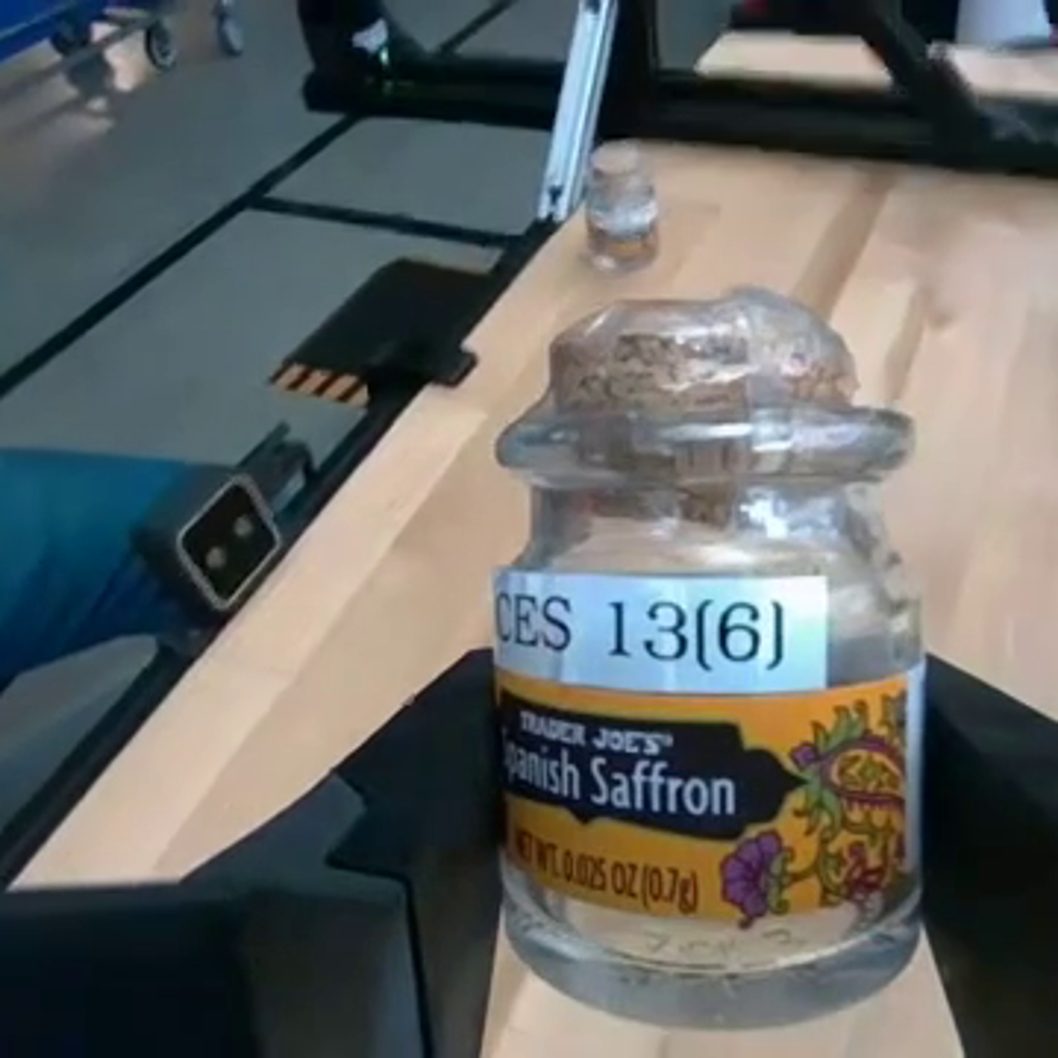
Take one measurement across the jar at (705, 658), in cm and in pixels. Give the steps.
Actual span ~ 3.9 cm
Edges: (498, 658), (921, 658)
Apparent span = 921 - 498 = 423 px
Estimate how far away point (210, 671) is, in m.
0.38
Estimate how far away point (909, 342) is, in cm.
48.2
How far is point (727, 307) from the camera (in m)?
0.09
